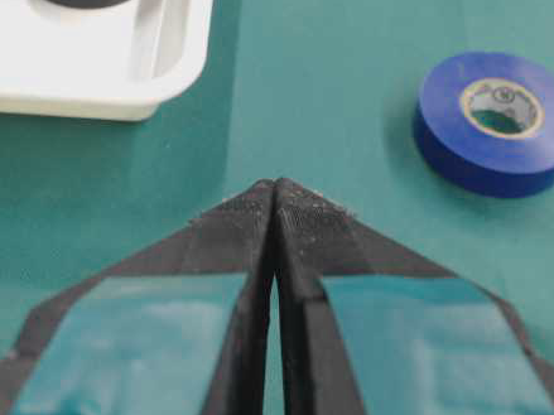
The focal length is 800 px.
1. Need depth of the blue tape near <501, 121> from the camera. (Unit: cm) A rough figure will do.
35 cm.
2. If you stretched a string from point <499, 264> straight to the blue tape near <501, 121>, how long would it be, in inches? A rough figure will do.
3 in.
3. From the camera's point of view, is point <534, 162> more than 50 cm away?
No.
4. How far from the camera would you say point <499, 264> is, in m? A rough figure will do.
0.32 m.
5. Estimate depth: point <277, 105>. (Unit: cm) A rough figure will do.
37 cm.
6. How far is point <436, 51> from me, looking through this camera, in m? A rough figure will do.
0.39 m.
